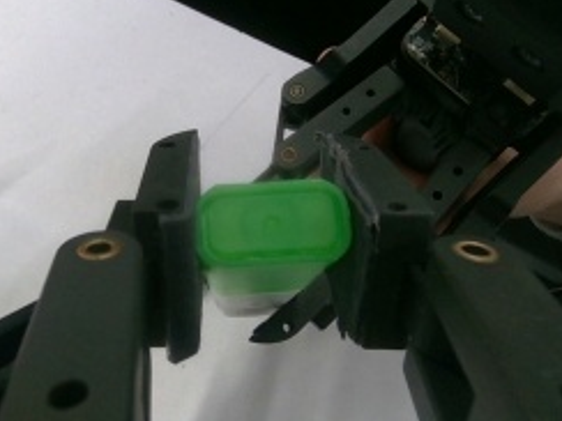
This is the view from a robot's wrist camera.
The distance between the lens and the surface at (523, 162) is 16.0cm.
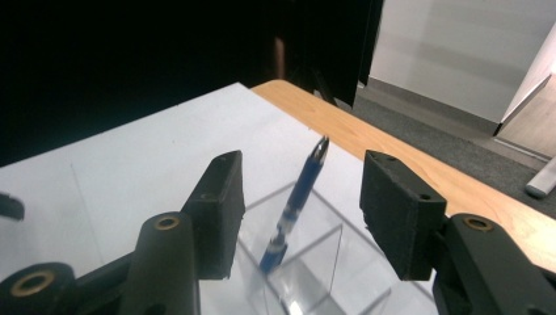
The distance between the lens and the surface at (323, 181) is 34.0cm.
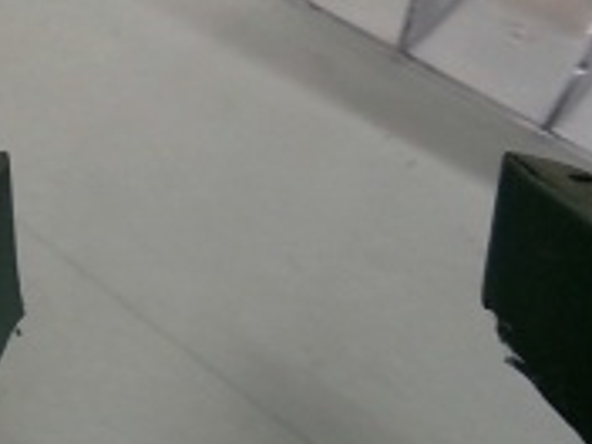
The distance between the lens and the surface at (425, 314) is 16.0cm.
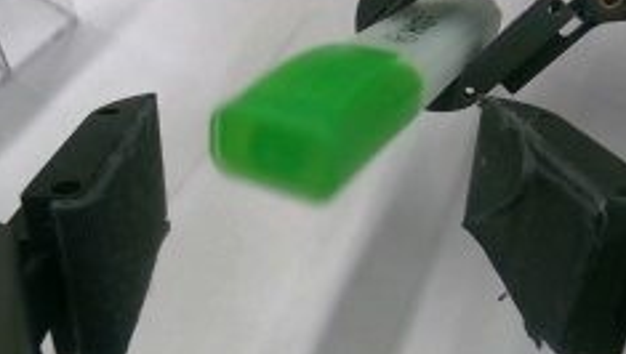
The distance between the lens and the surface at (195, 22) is 26.0cm.
